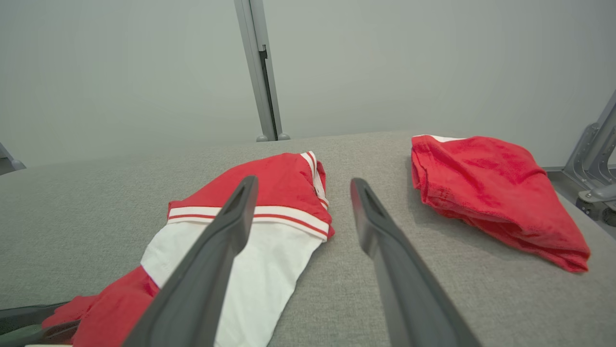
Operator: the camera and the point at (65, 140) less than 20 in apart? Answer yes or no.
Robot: No.
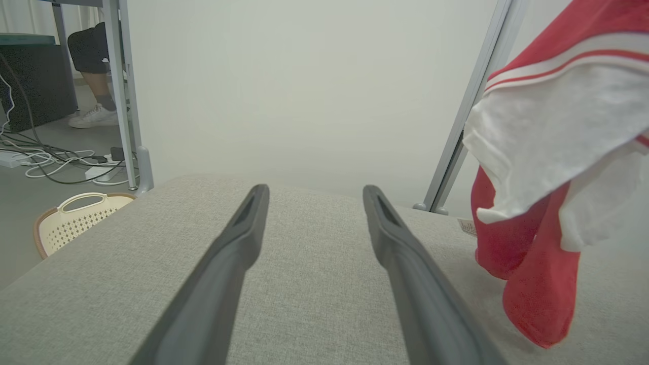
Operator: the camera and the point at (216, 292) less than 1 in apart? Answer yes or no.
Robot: No.
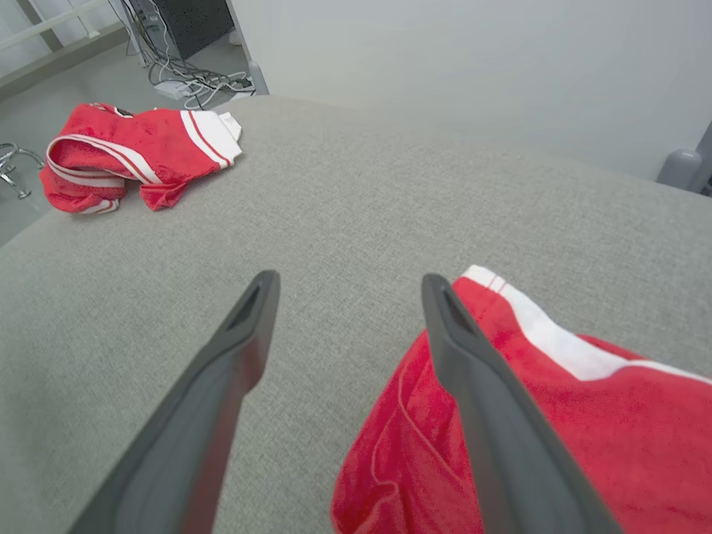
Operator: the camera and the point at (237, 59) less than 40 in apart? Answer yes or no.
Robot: No.
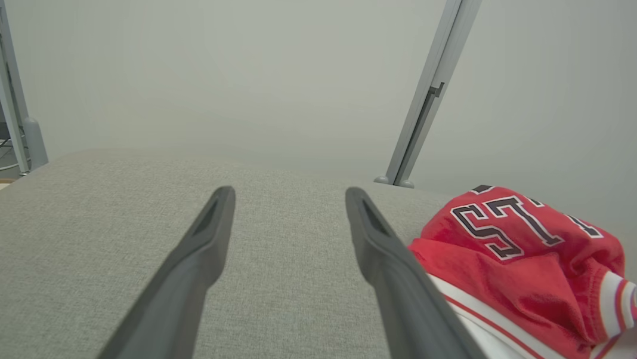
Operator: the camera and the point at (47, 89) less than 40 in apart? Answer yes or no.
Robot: Yes.
